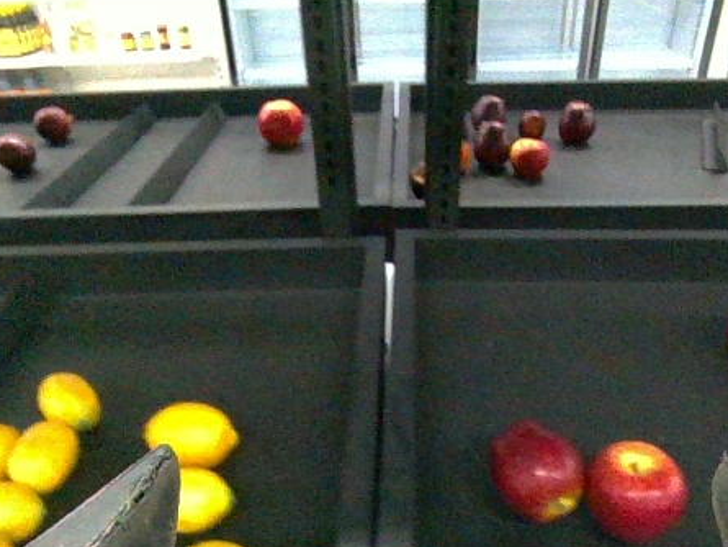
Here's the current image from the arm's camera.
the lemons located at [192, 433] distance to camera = 61.4 cm
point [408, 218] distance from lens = 96.5 cm
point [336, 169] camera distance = 86.5 cm
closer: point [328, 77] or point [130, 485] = Point [130, 485]
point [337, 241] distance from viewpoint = 89.1 cm
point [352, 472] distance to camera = 52.8 cm
